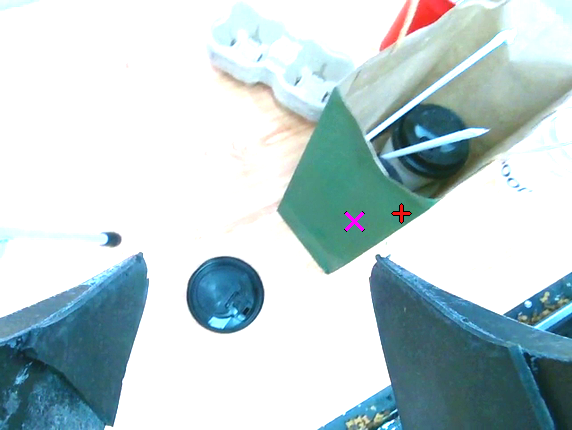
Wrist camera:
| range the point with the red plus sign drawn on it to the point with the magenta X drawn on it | 0.071 meters |
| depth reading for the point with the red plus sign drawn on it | 0.284 meters |
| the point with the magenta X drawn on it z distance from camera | 0.351 meters |
